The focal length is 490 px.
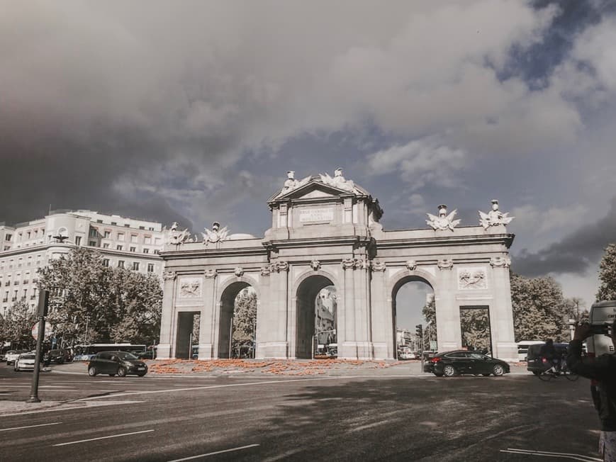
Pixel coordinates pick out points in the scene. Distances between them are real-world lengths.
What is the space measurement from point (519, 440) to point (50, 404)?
14.4 m

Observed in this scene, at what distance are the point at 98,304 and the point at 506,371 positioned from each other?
53.7m

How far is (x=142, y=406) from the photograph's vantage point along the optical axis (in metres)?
15.9

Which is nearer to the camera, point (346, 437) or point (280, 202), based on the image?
point (346, 437)

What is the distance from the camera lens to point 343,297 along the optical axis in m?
47.3

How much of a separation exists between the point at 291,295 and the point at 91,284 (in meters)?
31.7

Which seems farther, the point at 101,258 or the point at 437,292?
the point at 101,258

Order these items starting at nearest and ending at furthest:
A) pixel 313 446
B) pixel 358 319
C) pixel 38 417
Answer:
pixel 313 446
pixel 38 417
pixel 358 319

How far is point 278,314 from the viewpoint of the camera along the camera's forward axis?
4850 cm

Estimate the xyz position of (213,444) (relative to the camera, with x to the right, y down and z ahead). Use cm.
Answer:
(-183, 413, 952)

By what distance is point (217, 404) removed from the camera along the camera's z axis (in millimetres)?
15930

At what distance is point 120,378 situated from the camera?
32319 mm

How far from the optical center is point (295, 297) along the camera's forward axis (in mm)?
48843

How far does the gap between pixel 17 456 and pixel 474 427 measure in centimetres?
932

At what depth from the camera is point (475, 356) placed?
1185 inches

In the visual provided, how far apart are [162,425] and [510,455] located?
7.77 m

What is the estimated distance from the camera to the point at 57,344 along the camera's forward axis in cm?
7834

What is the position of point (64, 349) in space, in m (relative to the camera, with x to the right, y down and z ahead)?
(-28.11, 13.70, 56.92)

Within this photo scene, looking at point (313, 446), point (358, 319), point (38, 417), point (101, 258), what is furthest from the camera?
point (101, 258)

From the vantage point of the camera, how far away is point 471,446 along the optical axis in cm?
933

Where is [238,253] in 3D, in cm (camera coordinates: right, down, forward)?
(-748, 242, 5316)

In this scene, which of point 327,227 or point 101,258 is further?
point 101,258

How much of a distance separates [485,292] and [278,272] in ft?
65.2
